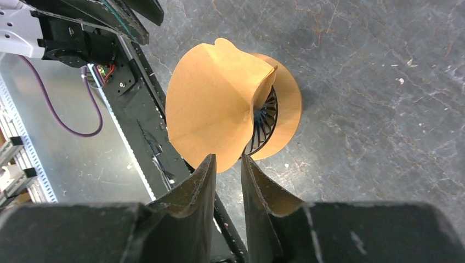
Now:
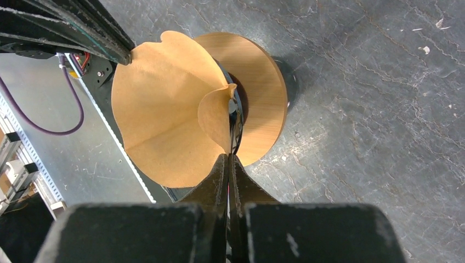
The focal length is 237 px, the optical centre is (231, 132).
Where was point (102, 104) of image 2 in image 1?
[119, 112]
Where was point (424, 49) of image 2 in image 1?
[400, 80]
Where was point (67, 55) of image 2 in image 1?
[90, 66]
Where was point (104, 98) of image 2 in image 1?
[122, 107]
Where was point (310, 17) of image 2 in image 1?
[313, 50]
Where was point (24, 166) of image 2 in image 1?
[23, 171]
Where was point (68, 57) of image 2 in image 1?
[91, 69]
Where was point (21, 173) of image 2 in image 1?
[17, 178]
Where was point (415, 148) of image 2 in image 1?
[395, 157]
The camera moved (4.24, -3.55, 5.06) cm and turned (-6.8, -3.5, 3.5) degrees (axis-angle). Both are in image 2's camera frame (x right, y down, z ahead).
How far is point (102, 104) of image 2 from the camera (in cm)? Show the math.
Match in image 1: (119, 112)
Lens distortion: small
Without the rotation = (119, 112) rotated by (6.8, 3.5, -3.5) degrees = (133, 91)
Disparity in x = 133 - 102 = 31 px
Pixels from centre = 133 - 231 = -98 px
Depth = (focal length * move right - pixels from centre * move ahead) / disparity = (237 * 4.24 - (-98) * 5.06) / 31 = (1004.88 - (-495.88)) / 31 = 1500.76 / 31 = 48.4 cm
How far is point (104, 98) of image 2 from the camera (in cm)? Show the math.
Match in image 1: (122, 107)
Lens distortion: small
Without the rotation = (122, 107) rotated by (6.8, 3.5, -3.5) degrees = (135, 85)
Disparity in x = 135 - 104 = 31 px
Pixels from centre = 135 - 231 = -96 px
Depth = (focal length * move right - pixels from centre * move ahead) / disparity = (237 * 4.24 - (-96) * 5.06) / 31 = (1004.88 - (-485.76)) / 31 = 1490.64 / 31 = 48.1 cm
